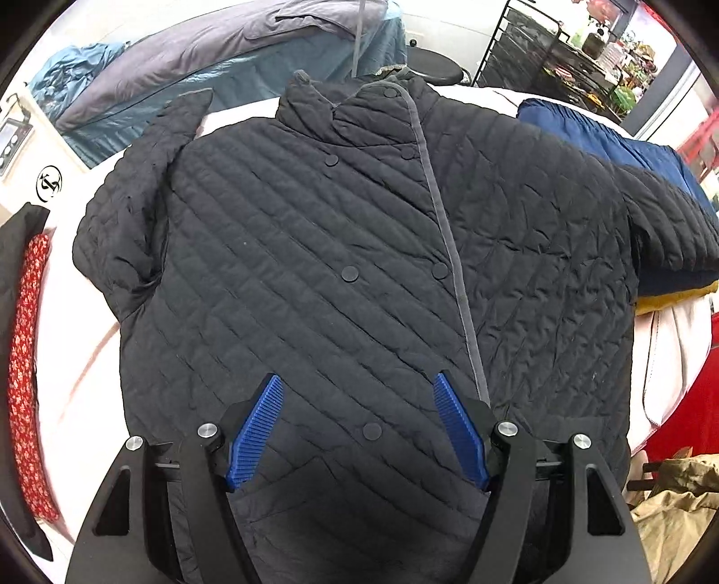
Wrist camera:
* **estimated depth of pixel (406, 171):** 25.9 cm
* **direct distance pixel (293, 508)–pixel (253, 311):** 15.8 cm
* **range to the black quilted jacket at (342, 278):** 22.5 cm
